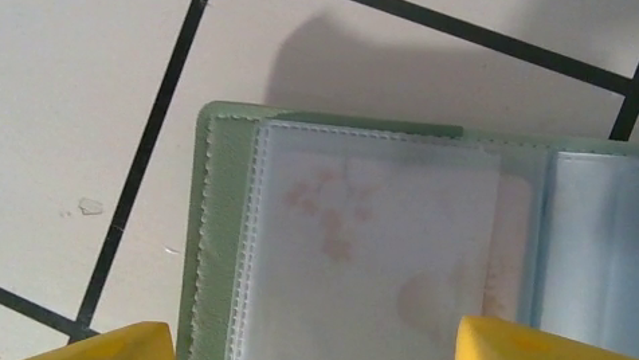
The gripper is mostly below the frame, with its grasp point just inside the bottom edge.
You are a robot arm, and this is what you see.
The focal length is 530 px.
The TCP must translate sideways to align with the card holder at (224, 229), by 2.0 centimetres to the left.
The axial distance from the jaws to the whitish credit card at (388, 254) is 2.6 centimetres.
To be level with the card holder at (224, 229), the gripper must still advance 3.5 centimetres.
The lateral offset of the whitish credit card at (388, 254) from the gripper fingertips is 1.7 centimetres to the right.
